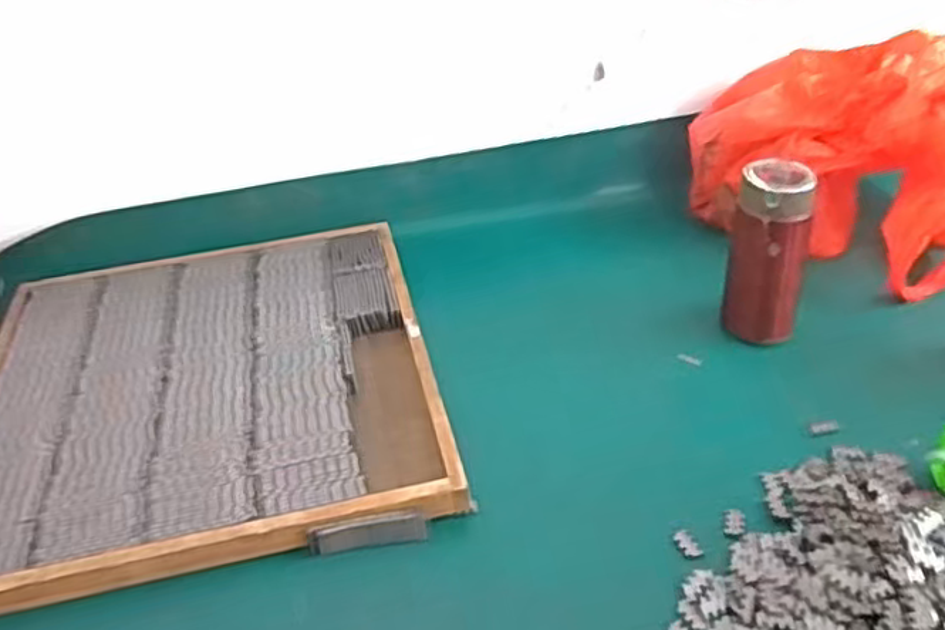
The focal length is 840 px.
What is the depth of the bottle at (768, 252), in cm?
74.5
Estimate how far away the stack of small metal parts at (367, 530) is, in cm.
60.2
